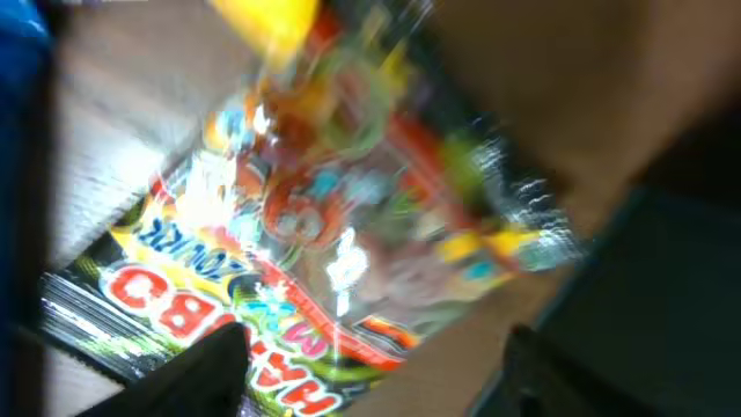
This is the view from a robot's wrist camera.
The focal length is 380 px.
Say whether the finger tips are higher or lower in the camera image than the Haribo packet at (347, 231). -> lower
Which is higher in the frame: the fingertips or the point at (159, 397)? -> the fingertips
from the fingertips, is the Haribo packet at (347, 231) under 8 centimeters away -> yes
